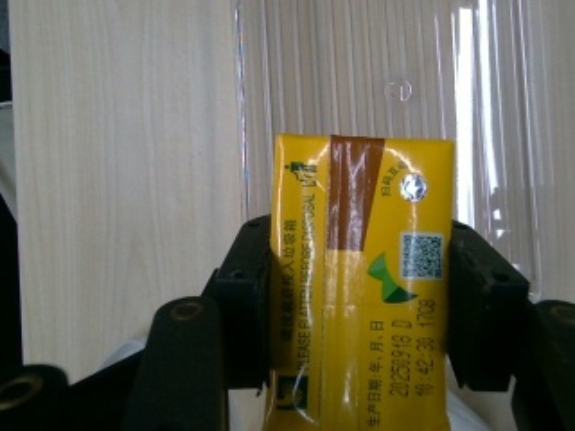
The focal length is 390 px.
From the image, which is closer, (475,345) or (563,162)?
(475,345)

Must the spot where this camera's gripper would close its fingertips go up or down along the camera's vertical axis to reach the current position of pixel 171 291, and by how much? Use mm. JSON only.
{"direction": "down", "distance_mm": 38}

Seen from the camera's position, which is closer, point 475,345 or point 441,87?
point 475,345

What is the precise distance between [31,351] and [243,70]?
20.6 cm

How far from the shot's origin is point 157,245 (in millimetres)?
232

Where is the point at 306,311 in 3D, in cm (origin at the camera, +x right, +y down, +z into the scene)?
(0.4, 1.8, 7.2)

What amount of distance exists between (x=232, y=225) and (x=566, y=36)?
223mm

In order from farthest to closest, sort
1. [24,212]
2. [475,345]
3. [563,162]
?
[24,212], [563,162], [475,345]

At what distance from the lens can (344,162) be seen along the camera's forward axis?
7.3 centimetres

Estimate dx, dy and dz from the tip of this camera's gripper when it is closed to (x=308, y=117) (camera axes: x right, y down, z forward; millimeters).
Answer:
(-4, -63, 115)

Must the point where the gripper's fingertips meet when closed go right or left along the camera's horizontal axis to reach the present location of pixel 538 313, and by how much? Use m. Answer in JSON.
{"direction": "right", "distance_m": 0.021}

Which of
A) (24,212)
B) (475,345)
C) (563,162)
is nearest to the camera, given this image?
(475,345)

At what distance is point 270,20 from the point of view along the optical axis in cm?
22.9

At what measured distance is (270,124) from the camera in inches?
8.98

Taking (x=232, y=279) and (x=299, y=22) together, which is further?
(x=299, y=22)

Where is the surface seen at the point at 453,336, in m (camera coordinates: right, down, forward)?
(0.030, 0.022, 0.068)

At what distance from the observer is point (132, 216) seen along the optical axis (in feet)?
0.767

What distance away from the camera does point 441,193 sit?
0.234 feet

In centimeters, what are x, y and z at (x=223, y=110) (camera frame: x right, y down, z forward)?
(-3.7, -6.1, 23.1)

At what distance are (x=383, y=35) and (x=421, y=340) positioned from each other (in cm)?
20.3

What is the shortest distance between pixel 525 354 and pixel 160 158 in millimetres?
214

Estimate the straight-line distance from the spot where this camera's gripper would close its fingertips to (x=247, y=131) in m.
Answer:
0.136

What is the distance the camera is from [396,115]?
0.728 ft

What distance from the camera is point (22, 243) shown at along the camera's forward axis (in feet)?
0.783

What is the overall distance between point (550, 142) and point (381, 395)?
21.2cm

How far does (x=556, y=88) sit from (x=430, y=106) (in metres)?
0.074

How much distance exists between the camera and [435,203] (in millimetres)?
71
